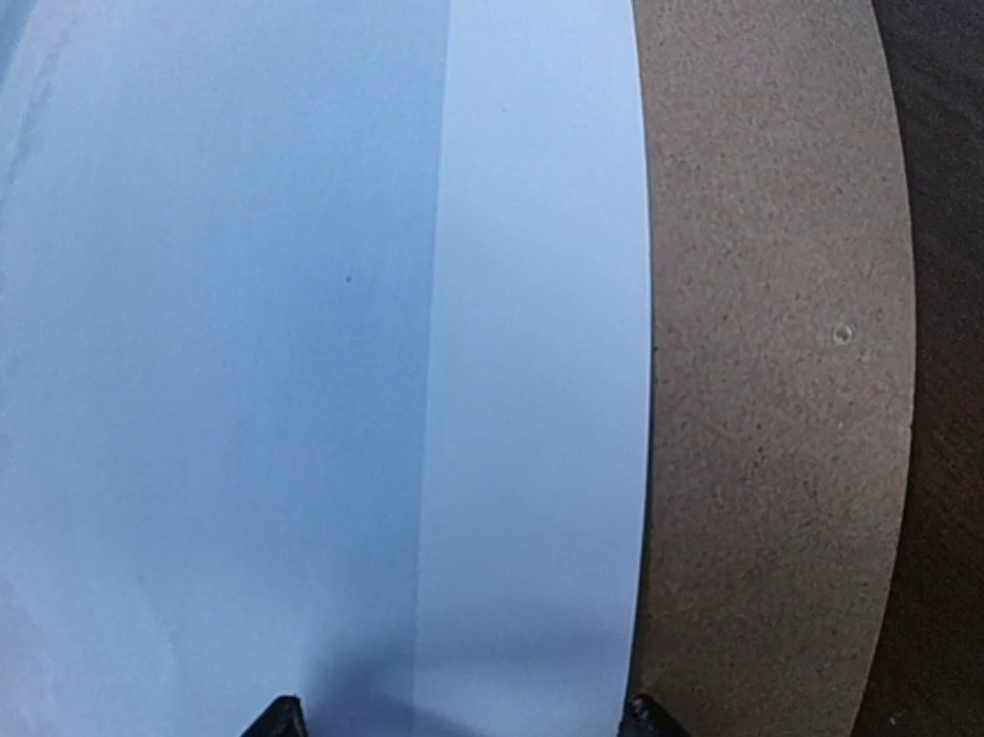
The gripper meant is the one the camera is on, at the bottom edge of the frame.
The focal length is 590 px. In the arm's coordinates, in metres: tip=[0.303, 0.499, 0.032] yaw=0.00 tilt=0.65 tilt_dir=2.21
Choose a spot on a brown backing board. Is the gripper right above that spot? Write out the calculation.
Brown backing board: at (780, 217)
Going straight down, the gripper lands at: (473, 722)
Error right in the image ~ 0.057 m
Error up in the image ~ 0.087 m
Image right, in the arm's axes = (cos(yaw), sin(yaw)) = (cos(0.00), sin(0.00)) = (1.000, 0.000)
Image up, in the arm's axes = (-sin(yaw), cos(yaw)) = (0.000, 1.000)
Move = error right * image right + error up * image up = 0.057 * (1.000, 0.000) + 0.087 * (0.000, 1.000) = (0.057, 0.087) m
New position = tip + move = (0.303, 0.499) + (0.057, 0.087) = (0.360, 0.586) m
Distance to move = sqrt(0.057**2 + 0.087**2) = 0.104 m
Lined up (within 0.02 m)? 0.104 >= 0.02, so no
